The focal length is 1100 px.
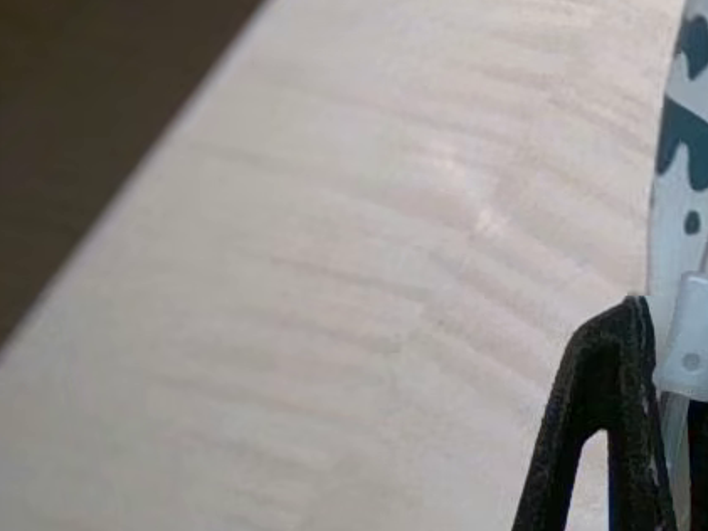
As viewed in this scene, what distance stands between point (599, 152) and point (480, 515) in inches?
3.71

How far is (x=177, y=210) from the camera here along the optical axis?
0.277 meters

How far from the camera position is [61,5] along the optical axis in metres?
0.320

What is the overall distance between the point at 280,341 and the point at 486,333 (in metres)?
0.046

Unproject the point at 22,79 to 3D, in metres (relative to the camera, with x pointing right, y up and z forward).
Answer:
(-0.083, 0.046, 0.308)

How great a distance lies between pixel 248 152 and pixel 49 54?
65mm

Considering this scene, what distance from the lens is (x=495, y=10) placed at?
0.953 ft

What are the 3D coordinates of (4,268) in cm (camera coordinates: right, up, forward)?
(-8.0, -0.2, 27.8)

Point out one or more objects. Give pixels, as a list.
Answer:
- small white zip slider (697, 338)

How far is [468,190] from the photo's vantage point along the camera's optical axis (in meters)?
0.263

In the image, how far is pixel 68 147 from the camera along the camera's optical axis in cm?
29.4

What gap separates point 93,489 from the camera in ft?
0.795

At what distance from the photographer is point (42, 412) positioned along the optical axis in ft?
0.836

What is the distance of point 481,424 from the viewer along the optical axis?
231 millimetres

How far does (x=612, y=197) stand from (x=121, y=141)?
123 mm
